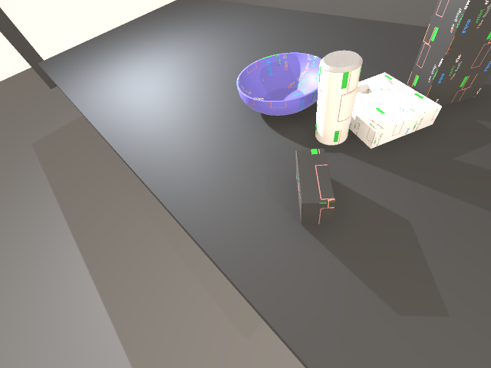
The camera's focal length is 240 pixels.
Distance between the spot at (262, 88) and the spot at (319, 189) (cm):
32.7 cm
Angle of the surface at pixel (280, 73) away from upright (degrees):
44 deg
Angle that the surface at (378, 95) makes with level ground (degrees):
0 deg
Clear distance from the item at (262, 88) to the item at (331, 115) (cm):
2.9 cm
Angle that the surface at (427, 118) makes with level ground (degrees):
90 deg
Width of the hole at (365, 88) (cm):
2.9 cm
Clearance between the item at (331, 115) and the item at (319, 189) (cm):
5.9 cm
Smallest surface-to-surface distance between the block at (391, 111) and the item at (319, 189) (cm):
9.3 cm
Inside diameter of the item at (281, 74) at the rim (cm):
17.0 cm
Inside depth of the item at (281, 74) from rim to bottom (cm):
5.5 cm
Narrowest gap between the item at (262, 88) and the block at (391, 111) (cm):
1.0 cm
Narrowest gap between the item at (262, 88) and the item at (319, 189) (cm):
11.4 cm
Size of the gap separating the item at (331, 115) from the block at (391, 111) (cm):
1.0 cm
